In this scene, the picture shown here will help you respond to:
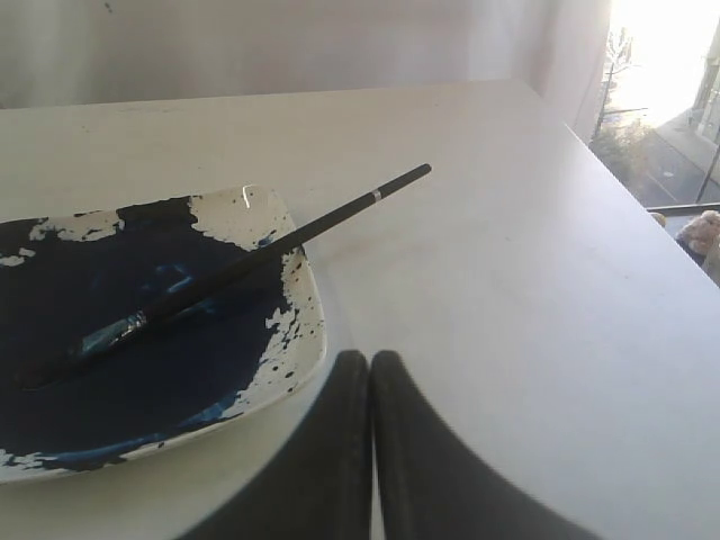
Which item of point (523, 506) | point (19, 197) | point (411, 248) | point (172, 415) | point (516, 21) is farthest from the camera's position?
point (516, 21)

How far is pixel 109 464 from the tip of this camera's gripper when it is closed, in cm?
19.9

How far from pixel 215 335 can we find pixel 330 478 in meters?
0.291

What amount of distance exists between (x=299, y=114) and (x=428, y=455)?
23.71 inches

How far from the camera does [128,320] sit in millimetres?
351

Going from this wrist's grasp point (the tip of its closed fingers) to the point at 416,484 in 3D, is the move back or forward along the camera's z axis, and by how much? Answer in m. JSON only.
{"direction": "back", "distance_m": 0.050}

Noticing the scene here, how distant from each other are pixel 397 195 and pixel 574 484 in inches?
11.04

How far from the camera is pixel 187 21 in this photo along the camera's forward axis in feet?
2.386

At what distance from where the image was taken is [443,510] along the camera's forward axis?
0.064 m

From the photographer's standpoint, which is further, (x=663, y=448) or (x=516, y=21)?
(x=516, y=21)

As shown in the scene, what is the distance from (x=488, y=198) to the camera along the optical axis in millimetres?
477

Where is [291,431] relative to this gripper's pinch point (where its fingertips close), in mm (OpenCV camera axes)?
(-37, 66, 178)

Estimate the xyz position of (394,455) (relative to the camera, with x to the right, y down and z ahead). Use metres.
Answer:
(0.005, 0.029, 0.078)

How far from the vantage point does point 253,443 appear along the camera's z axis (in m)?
0.292

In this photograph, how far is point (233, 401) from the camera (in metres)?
0.304

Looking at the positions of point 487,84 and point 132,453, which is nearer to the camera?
point 132,453

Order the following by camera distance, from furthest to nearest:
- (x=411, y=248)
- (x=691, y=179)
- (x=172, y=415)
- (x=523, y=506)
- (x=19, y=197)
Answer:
1. (x=691, y=179)
2. (x=19, y=197)
3. (x=411, y=248)
4. (x=172, y=415)
5. (x=523, y=506)

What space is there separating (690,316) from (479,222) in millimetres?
159

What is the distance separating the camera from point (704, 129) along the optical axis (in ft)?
6.025

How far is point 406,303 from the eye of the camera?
1.227 feet

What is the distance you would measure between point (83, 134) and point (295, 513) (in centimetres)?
65.0

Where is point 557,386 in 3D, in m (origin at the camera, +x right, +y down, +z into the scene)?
(0.111, 0.079, 0.313)

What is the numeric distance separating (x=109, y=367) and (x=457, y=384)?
20.5 cm

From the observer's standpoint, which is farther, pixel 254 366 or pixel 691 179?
pixel 691 179

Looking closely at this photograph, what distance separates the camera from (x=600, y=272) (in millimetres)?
391

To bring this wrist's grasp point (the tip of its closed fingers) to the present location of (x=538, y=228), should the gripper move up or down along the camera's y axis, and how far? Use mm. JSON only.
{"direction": "up", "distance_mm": 47}

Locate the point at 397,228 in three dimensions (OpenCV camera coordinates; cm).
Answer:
(3.1, -1.4, 44.5)
